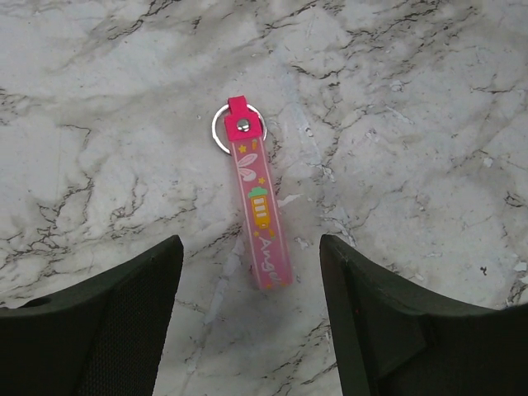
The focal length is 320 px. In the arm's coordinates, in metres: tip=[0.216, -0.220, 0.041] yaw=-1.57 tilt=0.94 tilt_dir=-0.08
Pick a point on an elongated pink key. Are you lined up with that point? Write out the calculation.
Elongated pink key: pixel (272, 267)
Spot straight below the gripper: (249, 241)
Gap right in the image ≈ 0.011 m
Gap up in the image ≈ -0.014 m
Image right, in the arm's axes = (cos(yaw), sin(yaw)) = (cos(-1.57), sin(-1.57)) = (0.001, -1.000)
Image up, in the arm's axes = (-sin(yaw), cos(yaw)) = (1.000, 0.001)
Move = gap right * image right + gap up * image up = 0.011 * (0.001, -1.000) + (-0.014) * (1.000, 0.001) = (-0.014, -0.011) m
Goal = tip + move = (0.216, -0.220) + (-0.014, -0.011) = (0.202, -0.231) m
Distance to move = sqrt((-0.014)^2 + (-0.011)^2) = 0.018 m
Lined up (within 0.02 m)? 0.018 < 0.02, so yes
